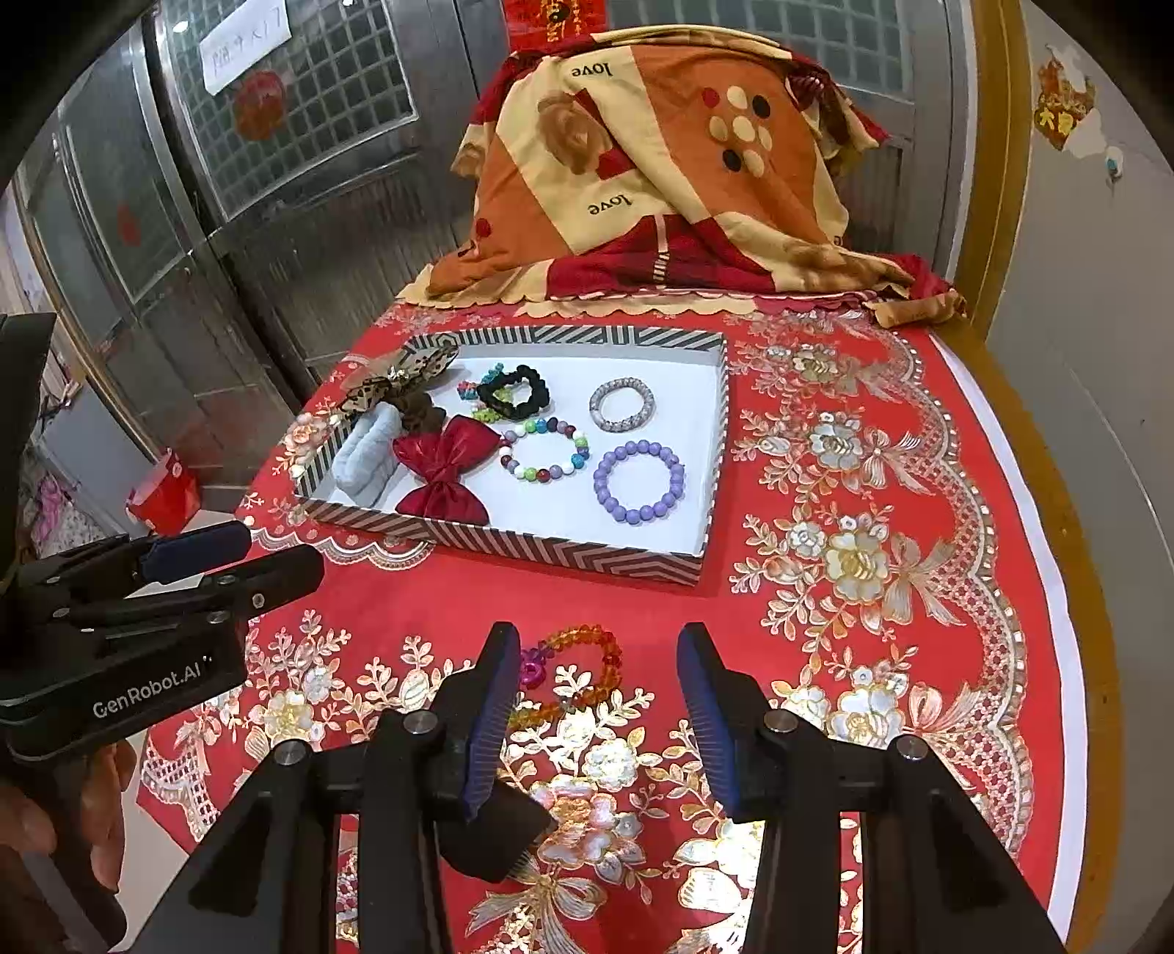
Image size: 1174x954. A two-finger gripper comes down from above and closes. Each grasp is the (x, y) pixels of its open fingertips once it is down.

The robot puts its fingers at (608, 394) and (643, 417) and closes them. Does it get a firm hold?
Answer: No

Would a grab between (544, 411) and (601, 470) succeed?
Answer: No

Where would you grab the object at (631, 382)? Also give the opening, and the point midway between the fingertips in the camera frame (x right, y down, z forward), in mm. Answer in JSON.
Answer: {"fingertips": [[578, 412], [666, 401]], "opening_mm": 73, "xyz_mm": [25, -95, 368]}

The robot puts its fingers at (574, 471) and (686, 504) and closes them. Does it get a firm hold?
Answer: No

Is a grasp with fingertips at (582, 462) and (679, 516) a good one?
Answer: No

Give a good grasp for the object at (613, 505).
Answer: [[588, 507], [686, 458]]

